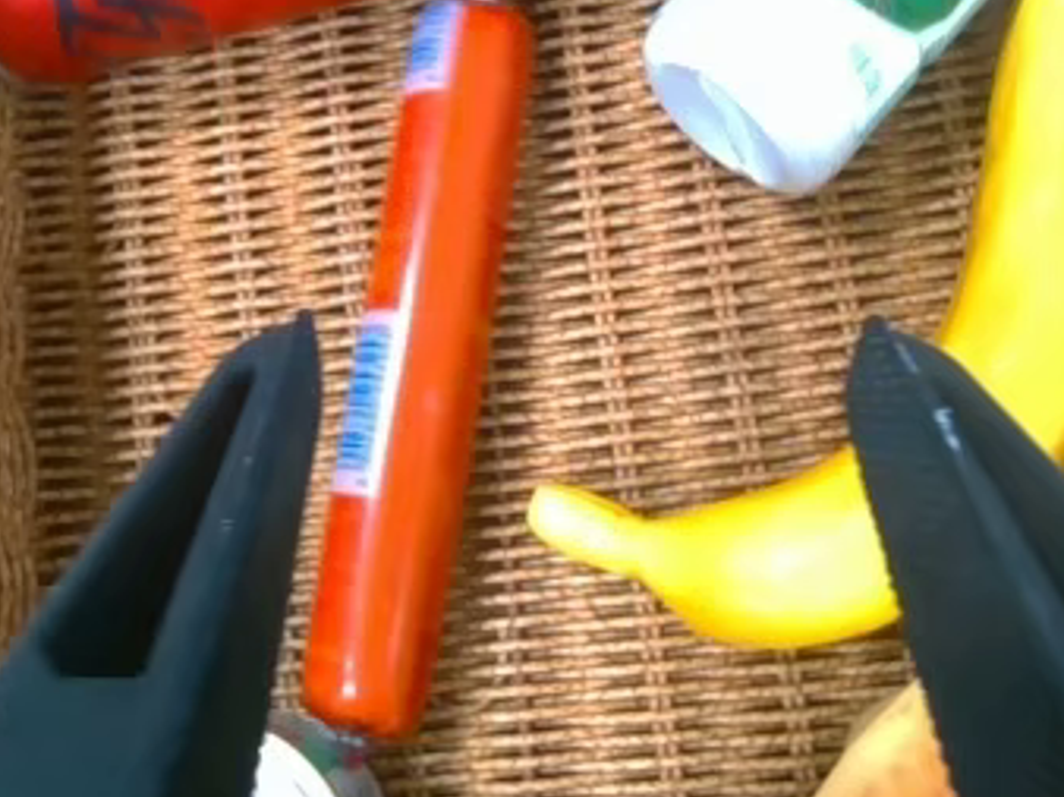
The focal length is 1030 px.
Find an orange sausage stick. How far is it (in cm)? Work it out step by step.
Location: (413, 370)
Opposite edges: (358, 343), (485, 366)
Size in pixels = √((485 − 358)² + (366 − 343)²) = 129 px
True size ≈ 2.9 cm
Depth = focal length × true size ÷ size in pixels = 1030 × 2.9 ÷ 129 = 23.2 cm
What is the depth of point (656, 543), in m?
0.211
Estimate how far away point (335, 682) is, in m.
0.216
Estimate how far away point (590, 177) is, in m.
0.246
